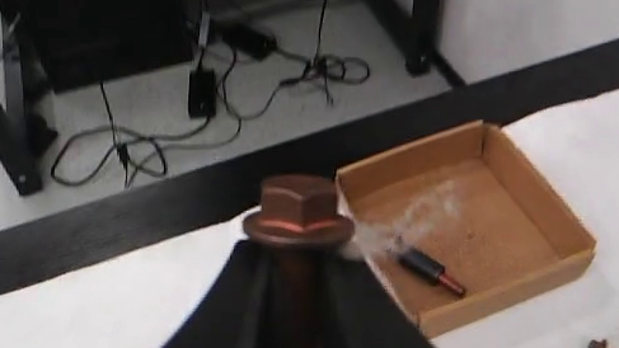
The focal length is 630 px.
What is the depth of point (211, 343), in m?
0.081
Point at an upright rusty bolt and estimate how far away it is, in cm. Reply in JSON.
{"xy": [298, 212], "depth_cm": 10.8}
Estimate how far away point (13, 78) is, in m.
1.770
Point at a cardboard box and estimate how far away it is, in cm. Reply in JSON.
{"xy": [511, 283], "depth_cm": 47.2}
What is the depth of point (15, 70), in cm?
179.3
